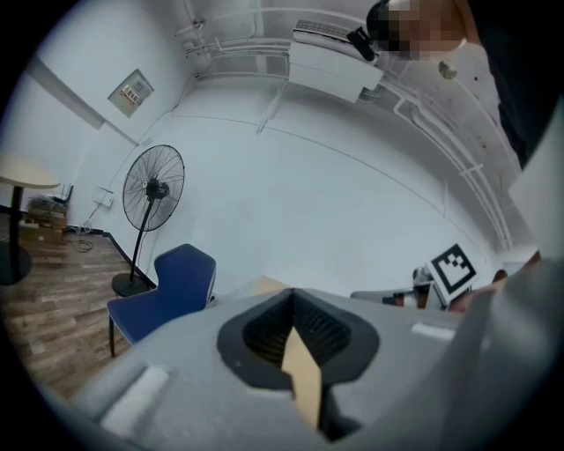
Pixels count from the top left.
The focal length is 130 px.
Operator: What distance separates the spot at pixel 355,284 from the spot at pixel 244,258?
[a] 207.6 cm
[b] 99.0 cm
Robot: [b]
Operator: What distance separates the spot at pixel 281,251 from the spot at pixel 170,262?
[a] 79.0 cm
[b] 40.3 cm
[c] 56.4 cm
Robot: [a]
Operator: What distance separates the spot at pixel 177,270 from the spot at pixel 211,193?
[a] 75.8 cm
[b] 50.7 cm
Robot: [a]
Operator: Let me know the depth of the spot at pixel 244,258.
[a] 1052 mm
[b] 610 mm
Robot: [a]
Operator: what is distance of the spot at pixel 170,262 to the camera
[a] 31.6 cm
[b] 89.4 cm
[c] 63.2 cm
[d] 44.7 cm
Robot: [c]
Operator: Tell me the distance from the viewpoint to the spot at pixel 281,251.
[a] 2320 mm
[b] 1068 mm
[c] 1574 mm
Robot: [b]
